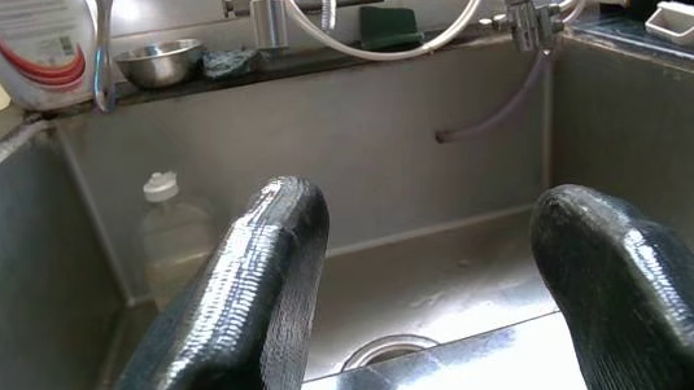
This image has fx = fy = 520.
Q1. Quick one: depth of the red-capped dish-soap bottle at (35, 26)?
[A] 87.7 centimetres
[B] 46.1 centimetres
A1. B

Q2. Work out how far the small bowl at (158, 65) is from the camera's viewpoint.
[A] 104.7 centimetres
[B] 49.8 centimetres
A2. B

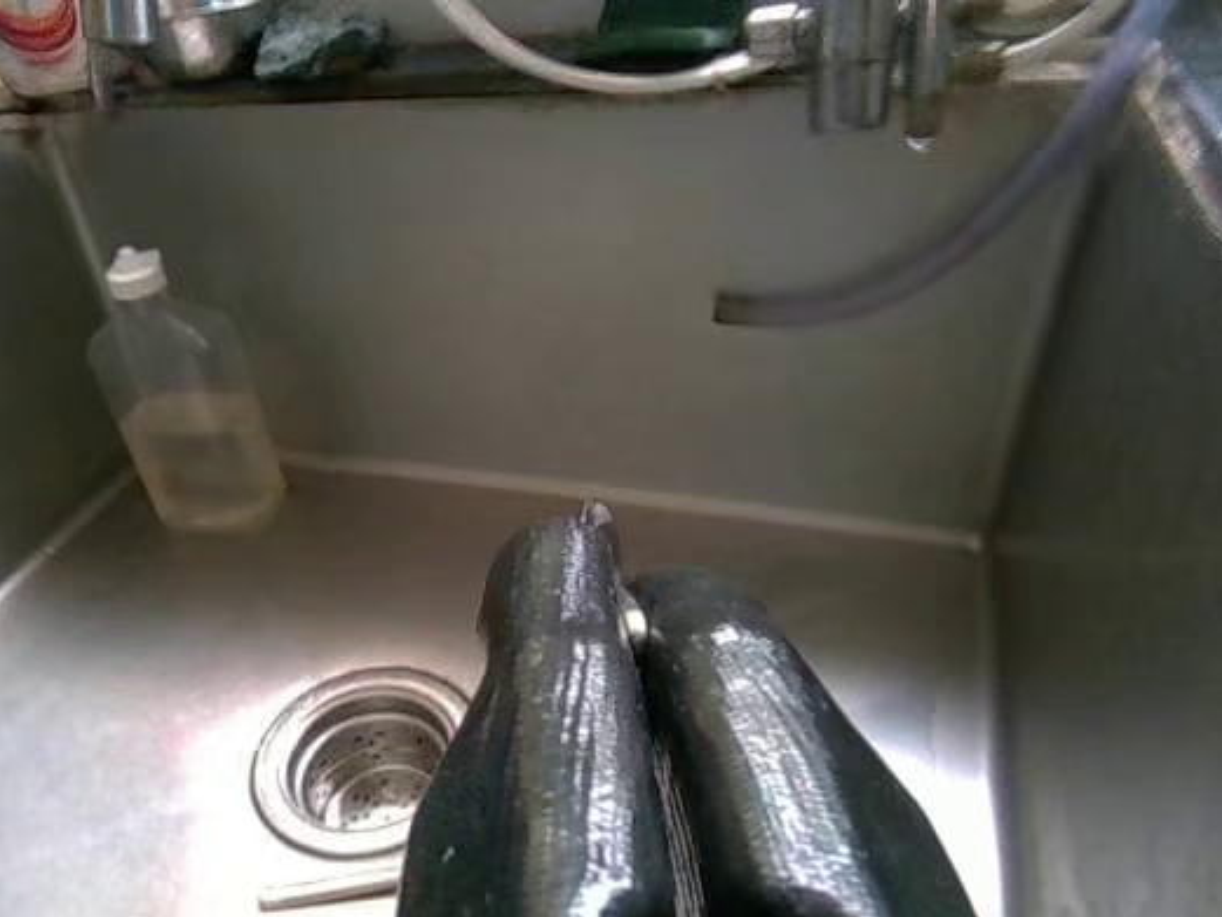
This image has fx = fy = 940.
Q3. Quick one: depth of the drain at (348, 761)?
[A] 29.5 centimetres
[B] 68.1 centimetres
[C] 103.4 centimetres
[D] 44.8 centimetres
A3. D

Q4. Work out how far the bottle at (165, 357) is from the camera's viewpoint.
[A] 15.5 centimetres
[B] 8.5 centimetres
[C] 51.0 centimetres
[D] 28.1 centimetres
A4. C

